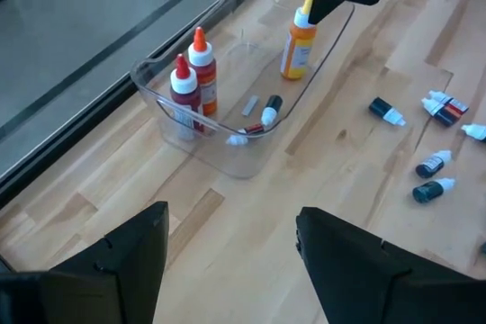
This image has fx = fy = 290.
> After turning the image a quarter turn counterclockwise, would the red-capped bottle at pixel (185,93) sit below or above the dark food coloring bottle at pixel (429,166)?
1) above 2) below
2)
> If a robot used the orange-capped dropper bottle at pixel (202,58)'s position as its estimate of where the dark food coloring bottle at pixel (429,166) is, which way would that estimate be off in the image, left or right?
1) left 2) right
1)
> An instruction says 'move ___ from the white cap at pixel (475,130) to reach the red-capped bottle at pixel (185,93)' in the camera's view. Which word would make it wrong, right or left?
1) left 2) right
2)
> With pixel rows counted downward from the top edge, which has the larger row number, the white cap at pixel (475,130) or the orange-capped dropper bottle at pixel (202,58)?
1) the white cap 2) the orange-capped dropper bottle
1)
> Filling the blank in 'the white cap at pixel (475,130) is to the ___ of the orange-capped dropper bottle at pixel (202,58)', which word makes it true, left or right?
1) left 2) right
2)
